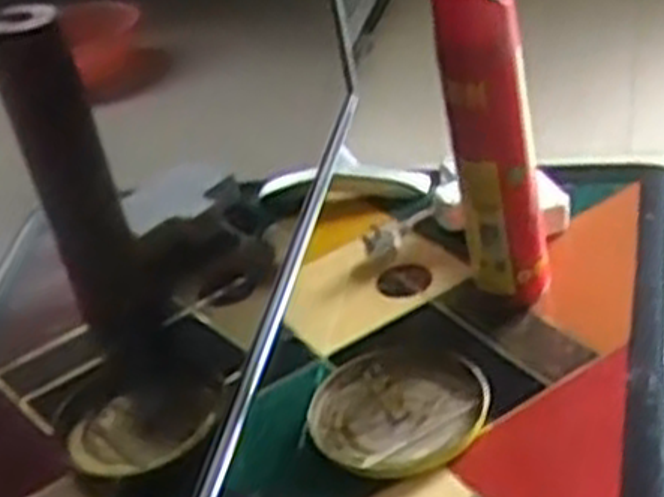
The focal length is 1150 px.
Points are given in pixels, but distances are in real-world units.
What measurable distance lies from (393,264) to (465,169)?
189 mm

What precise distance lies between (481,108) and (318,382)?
0.28 m

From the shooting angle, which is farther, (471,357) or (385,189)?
(385,189)

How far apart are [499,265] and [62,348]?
0.40 metres

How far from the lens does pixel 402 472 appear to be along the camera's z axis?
2.773 ft

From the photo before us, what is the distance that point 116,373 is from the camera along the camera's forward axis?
100.5 centimetres

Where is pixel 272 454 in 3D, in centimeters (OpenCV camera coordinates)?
(-4.5, 15.6, 87.0)

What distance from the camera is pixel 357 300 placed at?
105.5cm

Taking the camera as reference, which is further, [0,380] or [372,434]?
[0,380]

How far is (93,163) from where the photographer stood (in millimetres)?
1037

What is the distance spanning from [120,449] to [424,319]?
0.895ft

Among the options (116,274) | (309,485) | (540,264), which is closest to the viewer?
(309,485)

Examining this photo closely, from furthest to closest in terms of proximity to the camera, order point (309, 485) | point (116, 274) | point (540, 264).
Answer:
point (116, 274) → point (540, 264) → point (309, 485)

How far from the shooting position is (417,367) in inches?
36.22

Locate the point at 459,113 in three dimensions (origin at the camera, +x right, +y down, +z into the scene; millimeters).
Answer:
(98, -104, 880)

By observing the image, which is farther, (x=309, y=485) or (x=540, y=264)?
(x=540, y=264)

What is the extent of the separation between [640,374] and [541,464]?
11.9 cm

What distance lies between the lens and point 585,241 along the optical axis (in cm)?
109.7

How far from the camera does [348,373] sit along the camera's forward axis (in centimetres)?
93.4

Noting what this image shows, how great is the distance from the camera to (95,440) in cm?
93.4

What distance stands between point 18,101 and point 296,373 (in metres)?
0.32

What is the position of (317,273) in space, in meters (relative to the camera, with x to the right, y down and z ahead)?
(-0.014, 0.024, 1.088)

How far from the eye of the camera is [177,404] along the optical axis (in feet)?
3.20
